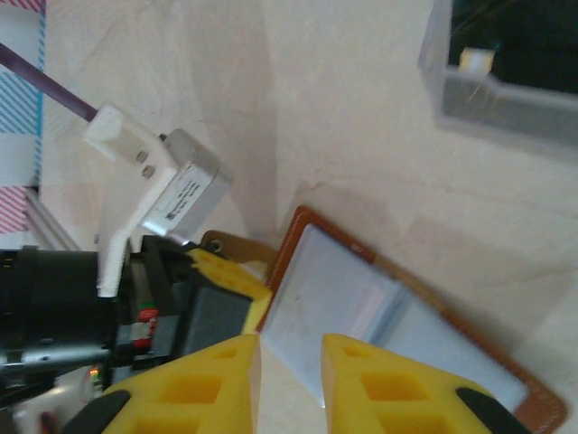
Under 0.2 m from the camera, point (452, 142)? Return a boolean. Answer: True
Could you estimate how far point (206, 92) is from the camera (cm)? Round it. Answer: 27 cm
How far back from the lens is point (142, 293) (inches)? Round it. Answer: 6 in
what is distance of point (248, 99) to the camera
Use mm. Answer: 245 mm
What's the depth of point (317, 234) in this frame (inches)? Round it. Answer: 8 in
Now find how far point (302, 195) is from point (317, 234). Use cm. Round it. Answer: 3 cm
